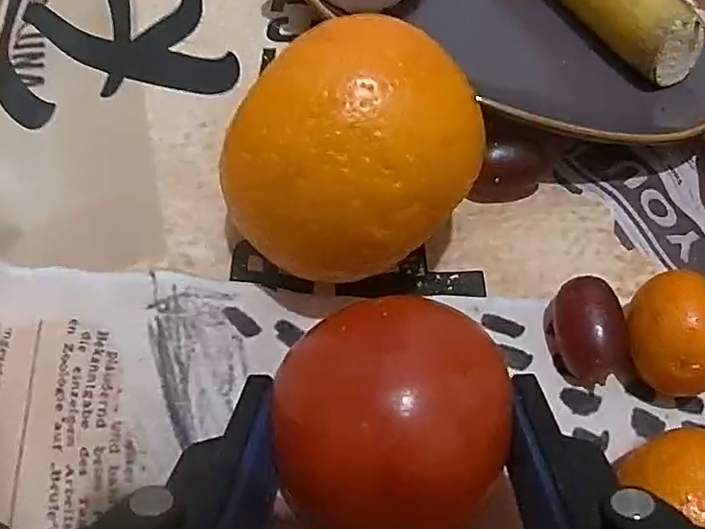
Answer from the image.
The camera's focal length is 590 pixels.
If the photo were rotated a quarter turn clockwise, would the grape at (590, 325) end up nearer the bottom or top?
a) top
b) bottom
b
If someone wrongly assumed the tomato at (392, 417) and the grape at (590, 325) were equally far from the camera, would they overestimate or underestimate how big the grape at (590, 325) is compared with the tomato at (392, 417)?
a) overestimate
b) underestimate
b
To slide the grape at (590, 325) toward the tomato at (392, 417), which way should I push it, left or right, from the camera's view?
a) right
b) left
b
